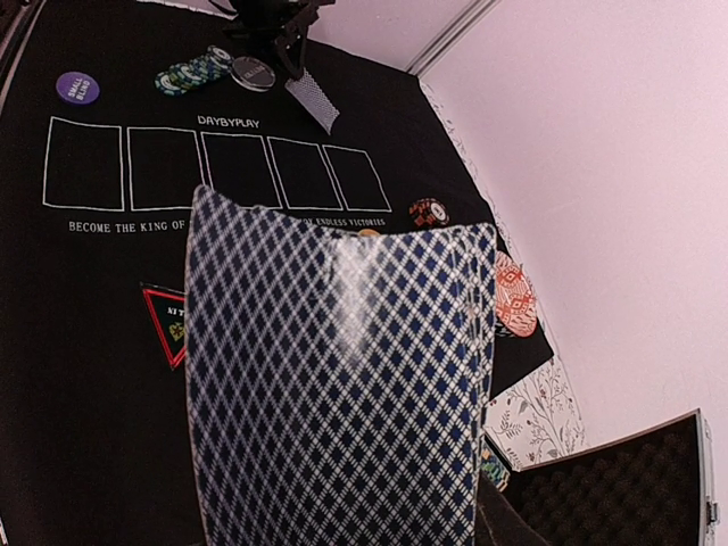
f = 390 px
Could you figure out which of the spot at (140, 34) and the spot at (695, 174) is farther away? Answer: The spot at (695, 174).
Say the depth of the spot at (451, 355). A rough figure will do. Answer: Roughly 7 cm.
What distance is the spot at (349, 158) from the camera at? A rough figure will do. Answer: Roughly 47 cm.
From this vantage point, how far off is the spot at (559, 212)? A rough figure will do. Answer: Roughly 59 cm.
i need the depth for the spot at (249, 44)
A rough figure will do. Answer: Roughly 37 cm.
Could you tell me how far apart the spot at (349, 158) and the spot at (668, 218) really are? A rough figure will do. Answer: Roughly 47 cm.
